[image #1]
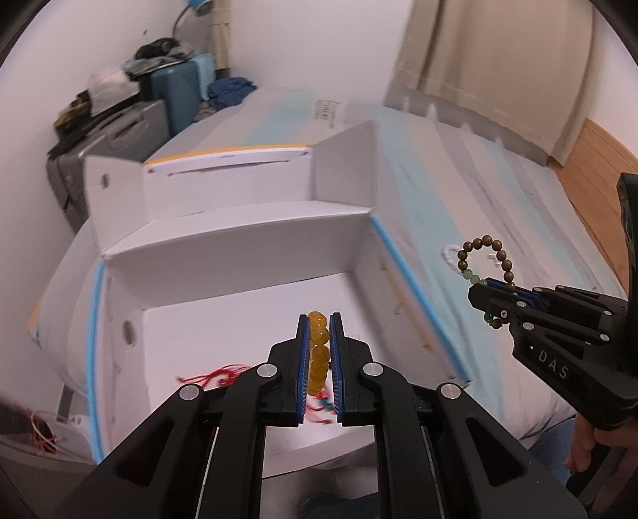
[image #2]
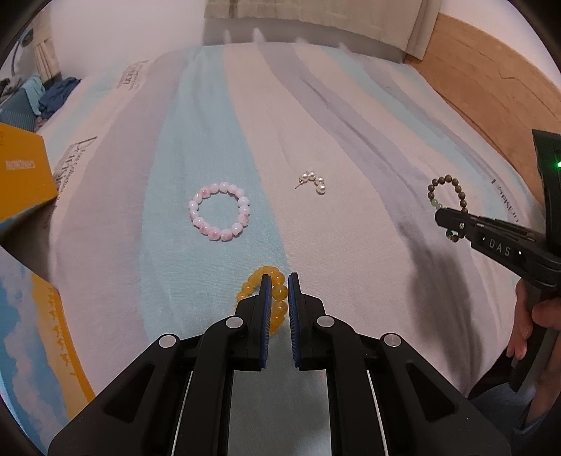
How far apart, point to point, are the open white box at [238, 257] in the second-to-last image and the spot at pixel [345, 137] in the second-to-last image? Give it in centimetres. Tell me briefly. Around 23.4 cm.
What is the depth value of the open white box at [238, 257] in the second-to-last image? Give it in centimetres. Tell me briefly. Roughly 28.6 cm from the viewpoint.
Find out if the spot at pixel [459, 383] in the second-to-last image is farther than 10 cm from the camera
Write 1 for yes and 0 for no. 1
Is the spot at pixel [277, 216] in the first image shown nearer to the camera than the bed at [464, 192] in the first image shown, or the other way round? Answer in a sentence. The spot at pixel [277, 216] in the first image shown is closer to the camera.
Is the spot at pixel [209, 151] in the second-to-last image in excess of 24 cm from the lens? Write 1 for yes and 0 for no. 1
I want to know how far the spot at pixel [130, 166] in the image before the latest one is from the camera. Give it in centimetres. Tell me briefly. About 29.9 cm from the camera.
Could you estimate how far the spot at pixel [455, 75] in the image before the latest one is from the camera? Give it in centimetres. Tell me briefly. 80.3 cm.
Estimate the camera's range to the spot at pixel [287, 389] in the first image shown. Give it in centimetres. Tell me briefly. 7.0 cm, roughly.
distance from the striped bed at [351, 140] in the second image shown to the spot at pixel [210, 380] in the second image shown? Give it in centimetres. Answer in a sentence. I'd say 38.3 cm.
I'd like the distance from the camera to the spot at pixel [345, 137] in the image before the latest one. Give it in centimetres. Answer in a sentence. I'd estimate 34.5 cm.
